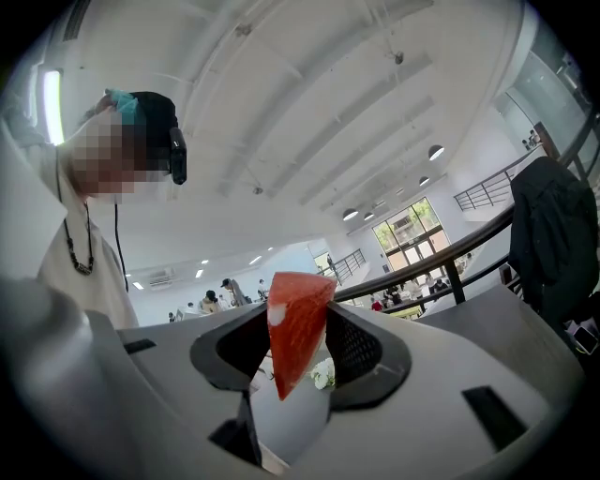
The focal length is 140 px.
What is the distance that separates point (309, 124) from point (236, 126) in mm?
1512

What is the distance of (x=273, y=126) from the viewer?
205.1 centimetres

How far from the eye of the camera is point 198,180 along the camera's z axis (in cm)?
240.9

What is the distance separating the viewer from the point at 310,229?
5.31 metres

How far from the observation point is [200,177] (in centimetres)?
238.6

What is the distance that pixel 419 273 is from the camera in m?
0.66

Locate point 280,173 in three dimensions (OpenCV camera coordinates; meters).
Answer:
(-0.523, -1.642, 3.604)

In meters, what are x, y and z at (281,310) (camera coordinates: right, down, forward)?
(-0.011, 0.045, 0.078)

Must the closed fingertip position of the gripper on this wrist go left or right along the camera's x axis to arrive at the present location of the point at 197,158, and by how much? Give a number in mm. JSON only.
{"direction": "left", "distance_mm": 1815}

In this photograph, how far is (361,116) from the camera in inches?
101.98

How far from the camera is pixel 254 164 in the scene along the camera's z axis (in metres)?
2.89

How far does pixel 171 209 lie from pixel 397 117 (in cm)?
587.3

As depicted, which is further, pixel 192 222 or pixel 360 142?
pixel 360 142

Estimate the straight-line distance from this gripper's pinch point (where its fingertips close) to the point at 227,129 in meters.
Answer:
2.80

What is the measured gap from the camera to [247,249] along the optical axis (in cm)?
318.4

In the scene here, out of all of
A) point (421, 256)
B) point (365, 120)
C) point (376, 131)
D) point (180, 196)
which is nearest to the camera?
point (180, 196)

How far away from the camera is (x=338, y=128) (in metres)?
2.74

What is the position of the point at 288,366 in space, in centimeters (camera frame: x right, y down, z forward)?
(-0.8, 9.1, 7.7)

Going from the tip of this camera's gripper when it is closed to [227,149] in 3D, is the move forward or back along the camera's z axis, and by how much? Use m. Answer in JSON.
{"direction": "forward", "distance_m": 2.105}

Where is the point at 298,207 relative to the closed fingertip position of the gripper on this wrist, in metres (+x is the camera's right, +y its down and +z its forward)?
(-0.056, -1.080, 5.127)

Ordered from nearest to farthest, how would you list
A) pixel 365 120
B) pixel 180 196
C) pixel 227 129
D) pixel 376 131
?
1. pixel 227 129
2. pixel 180 196
3. pixel 365 120
4. pixel 376 131

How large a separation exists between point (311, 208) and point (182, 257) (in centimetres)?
481.8

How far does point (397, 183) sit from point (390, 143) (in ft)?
8.40

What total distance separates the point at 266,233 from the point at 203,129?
107.29 inches

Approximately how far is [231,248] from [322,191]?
360.7cm

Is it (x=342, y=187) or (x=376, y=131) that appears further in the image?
(x=342, y=187)

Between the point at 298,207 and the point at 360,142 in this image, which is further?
the point at 298,207
